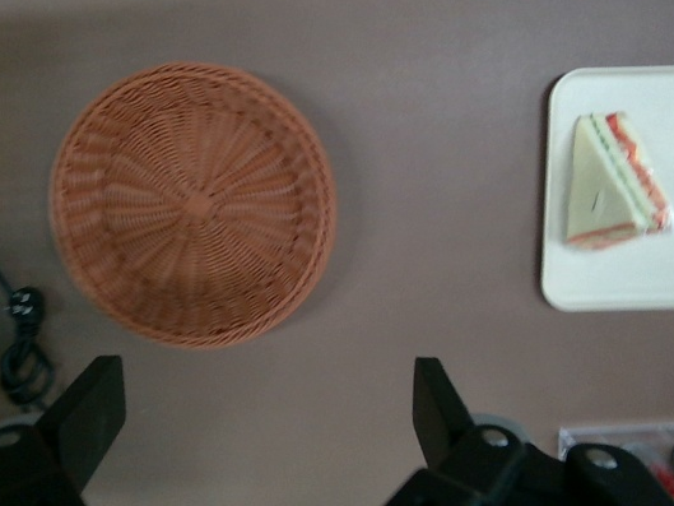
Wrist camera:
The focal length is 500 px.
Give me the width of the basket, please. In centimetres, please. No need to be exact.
29 cm
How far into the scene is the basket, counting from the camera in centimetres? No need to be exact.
54 cm
